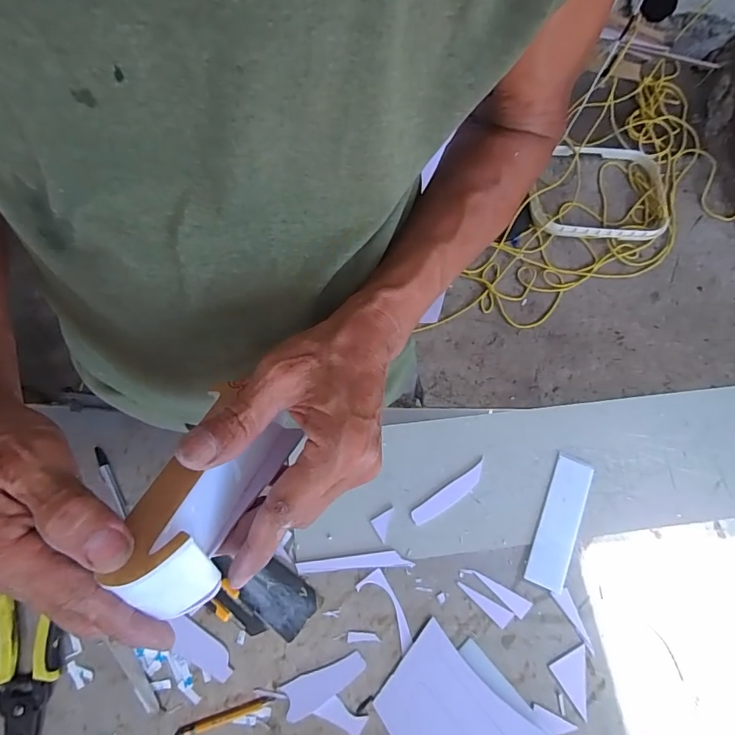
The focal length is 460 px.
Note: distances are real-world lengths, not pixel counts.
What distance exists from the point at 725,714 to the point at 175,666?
51.9 cm

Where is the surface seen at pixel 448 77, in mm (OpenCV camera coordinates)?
(39, -141, 226)

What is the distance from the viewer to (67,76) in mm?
176

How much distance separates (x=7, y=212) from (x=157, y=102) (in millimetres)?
139

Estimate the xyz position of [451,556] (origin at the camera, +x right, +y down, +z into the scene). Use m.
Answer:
(0.085, 0.192, 0.465)

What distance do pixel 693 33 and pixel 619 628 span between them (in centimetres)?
193.4

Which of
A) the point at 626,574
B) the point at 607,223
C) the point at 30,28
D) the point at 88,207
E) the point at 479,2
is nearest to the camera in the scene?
the point at 30,28

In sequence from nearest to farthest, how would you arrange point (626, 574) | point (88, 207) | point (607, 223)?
point (88, 207) → point (626, 574) → point (607, 223)

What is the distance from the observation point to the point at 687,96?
1.579 m

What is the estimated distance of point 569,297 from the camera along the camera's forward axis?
1.428m

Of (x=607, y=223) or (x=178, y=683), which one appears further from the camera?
(x=607, y=223)

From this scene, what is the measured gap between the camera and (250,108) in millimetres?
193

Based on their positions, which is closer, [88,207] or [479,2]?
[479,2]

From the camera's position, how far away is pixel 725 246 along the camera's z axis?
4.892ft

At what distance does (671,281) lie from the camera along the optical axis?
1439 mm

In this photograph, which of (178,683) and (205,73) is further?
(178,683)

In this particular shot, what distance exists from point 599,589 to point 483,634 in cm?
12.7

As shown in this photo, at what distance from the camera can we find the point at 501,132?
31.7 cm

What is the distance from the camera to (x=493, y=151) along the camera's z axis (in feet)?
1.046

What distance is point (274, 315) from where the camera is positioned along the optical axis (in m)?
0.281

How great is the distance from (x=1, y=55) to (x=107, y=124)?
3.9 cm

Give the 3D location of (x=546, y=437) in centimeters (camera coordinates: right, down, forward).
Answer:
(19.5, 7.7, 50.5)

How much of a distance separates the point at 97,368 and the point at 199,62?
284 millimetres
